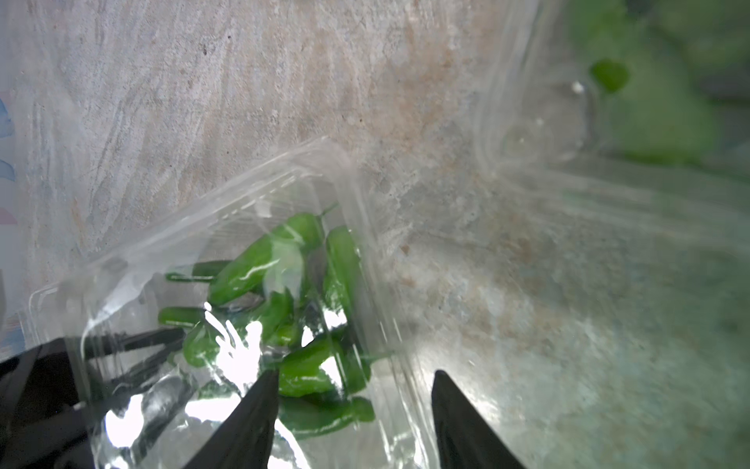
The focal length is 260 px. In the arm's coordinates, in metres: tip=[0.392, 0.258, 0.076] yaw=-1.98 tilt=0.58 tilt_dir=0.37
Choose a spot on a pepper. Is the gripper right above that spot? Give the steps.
Pepper: pixel (306, 424)
Going straight down, the gripper lands at: (408, 323)
Gap right in the image ≈ -0.044 m
Gap up in the image ≈ -0.046 m
Image right, in the arm's axes = (cos(yaw), sin(yaw)) = (cos(-1.98), sin(-1.98)) = (-0.398, -0.917)
Image up, in the arm's axes = (-sin(yaw), cos(yaw)) = (0.917, -0.398)
Move = gap right · image right + gap up · image up = -0.044 · (-0.398, -0.917) + (-0.046) · (0.917, -0.398) = (-0.025, 0.059) m
New position = tip + move = (0.392, 0.258) + (-0.025, 0.059) = (0.367, 0.317) m
Length of the move = √((-0.025)² + 0.059²) = 0.064 m
Lined up (within 0.02 m)? 0.064 ≥ 0.02, so no
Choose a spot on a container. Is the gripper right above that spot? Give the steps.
Container: pixel (613, 121)
Going straight down, the gripper lands at: (408, 323)
Gap right in the image ≈ 0.084 m
Gap up in the image ≈ 0.093 m
Image right, in the arm's axes = (cos(yaw), sin(yaw)) = (cos(-1.98), sin(-1.98)) = (-0.398, -0.917)
Image up, in the arm's axes = (-sin(yaw), cos(yaw)) = (0.917, -0.398)
Move = gap right · image right + gap up · image up = 0.084 · (-0.398, -0.917) + 0.093 · (0.917, -0.398) = (0.052, -0.114) m
New position = tip + move = (0.392, 0.258) + (0.052, -0.114) = (0.444, 0.144) m
Length of the move = √(0.052² + (-0.114)²) = 0.125 m
Lined up (within 0.02 m)? 0.125 ≥ 0.02, so no
